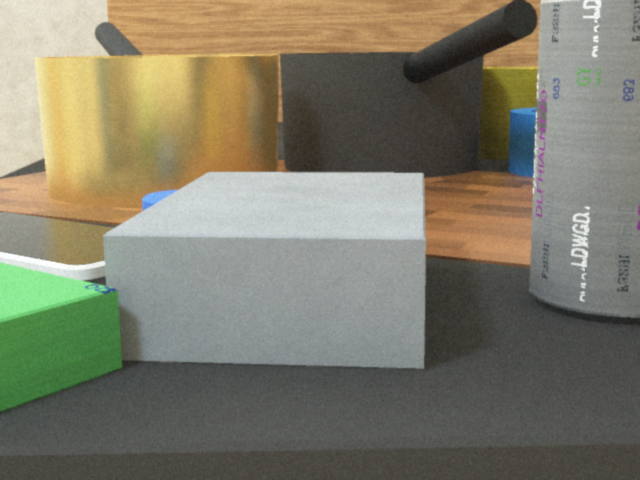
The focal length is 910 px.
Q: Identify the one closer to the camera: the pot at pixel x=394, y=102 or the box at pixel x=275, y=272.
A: box
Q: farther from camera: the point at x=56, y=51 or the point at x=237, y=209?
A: point at x=56, y=51
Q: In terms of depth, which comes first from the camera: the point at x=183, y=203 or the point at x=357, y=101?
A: point at x=183, y=203
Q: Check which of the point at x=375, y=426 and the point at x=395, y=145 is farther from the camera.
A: point at x=395, y=145
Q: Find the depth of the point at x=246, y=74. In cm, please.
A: 59.8
